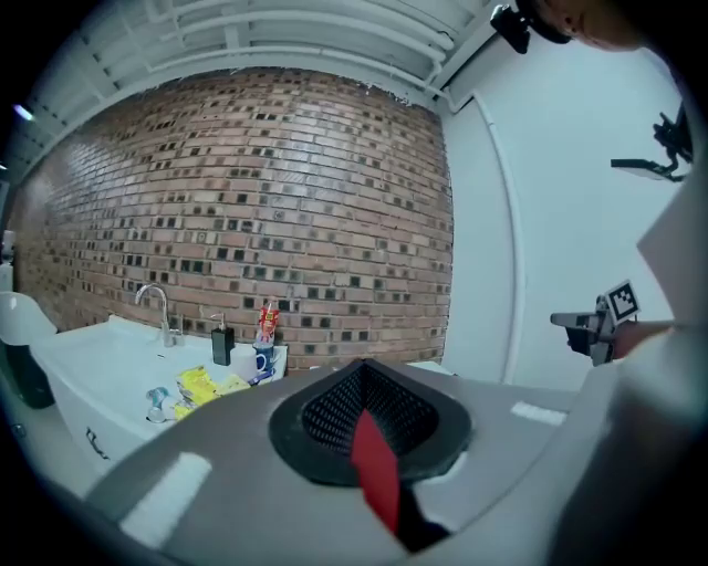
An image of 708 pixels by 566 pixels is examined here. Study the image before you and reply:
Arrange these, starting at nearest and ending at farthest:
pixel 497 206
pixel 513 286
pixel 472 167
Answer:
pixel 513 286 < pixel 497 206 < pixel 472 167

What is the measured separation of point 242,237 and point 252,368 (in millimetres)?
490

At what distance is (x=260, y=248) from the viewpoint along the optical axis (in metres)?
0.604

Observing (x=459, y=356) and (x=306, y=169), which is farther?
(x=459, y=356)

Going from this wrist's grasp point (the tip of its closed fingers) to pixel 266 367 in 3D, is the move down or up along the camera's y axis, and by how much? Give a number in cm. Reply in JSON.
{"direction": "down", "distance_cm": 24.2}

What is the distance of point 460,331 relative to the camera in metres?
0.793

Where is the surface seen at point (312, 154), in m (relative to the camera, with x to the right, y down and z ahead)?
(-0.207, -0.588, 0.653)

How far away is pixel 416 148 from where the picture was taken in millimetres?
827

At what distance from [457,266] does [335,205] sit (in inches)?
28.49

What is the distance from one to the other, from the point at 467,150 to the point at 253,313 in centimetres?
142.2

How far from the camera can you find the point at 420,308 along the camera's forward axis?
827mm

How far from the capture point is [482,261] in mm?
707

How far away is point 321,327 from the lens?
0.680 metres

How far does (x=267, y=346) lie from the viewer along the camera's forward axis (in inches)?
20.04

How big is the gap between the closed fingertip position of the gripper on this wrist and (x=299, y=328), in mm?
614

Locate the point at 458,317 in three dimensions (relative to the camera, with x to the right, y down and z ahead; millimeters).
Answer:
(551, 202, 820)

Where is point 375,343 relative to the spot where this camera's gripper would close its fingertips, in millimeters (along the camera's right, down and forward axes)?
(78, 240, 643)

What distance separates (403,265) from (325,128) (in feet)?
2.642

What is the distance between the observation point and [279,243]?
626mm

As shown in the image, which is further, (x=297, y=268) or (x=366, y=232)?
(x=366, y=232)

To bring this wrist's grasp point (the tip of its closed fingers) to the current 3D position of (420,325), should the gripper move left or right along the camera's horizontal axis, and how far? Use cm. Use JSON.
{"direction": "right", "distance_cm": 32.5}

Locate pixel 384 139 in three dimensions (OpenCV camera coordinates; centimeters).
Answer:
(15.1, -78.6, 76.3)

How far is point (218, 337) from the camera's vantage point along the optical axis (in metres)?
0.463

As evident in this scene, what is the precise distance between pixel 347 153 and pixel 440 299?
2.964ft

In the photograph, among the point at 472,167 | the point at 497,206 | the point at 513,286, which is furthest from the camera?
the point at 472,167

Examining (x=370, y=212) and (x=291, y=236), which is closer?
(x=291, y=236)

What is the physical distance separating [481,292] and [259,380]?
0.969m
